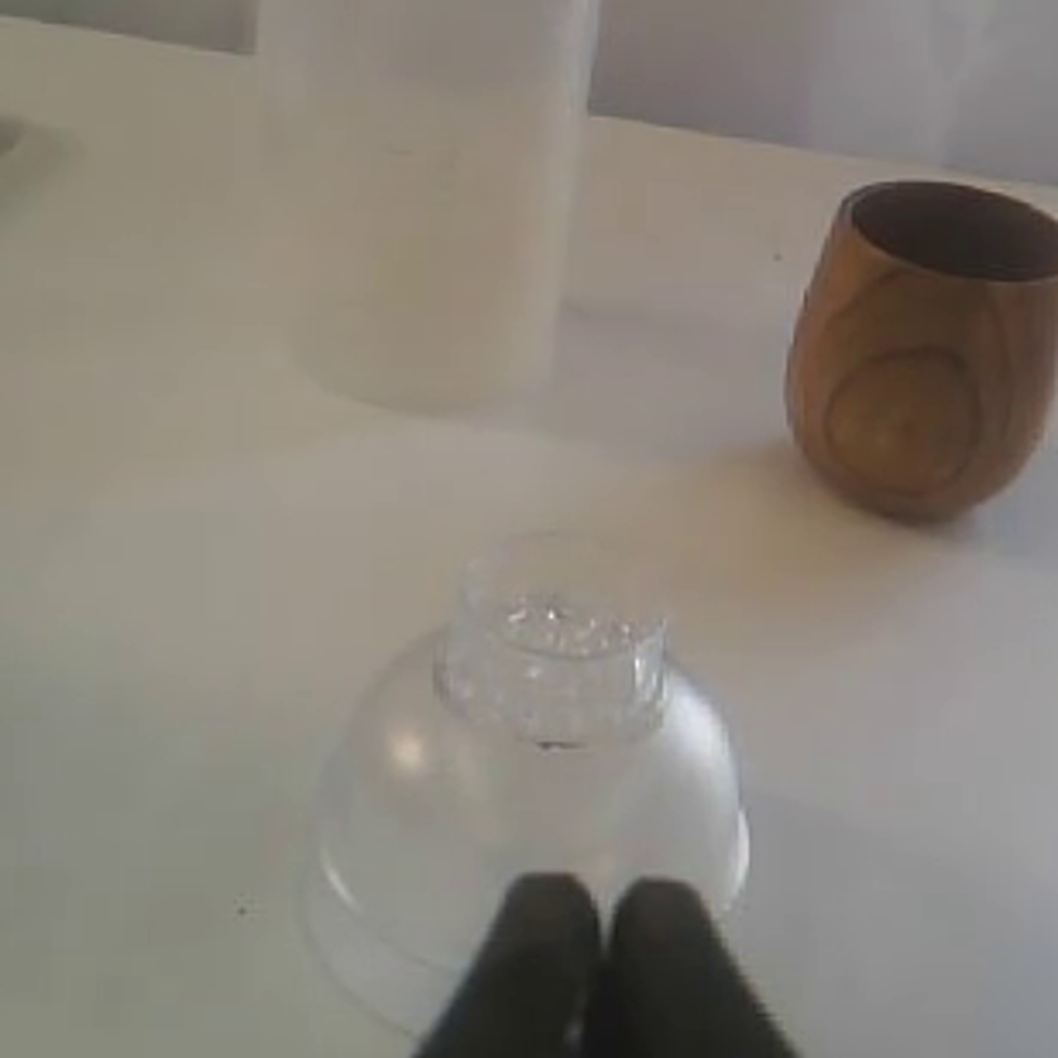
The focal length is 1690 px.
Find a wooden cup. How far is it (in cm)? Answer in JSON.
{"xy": [939, 304], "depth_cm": 43.6}
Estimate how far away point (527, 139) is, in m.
0.471
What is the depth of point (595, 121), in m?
0.739
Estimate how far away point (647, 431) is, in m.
0.514
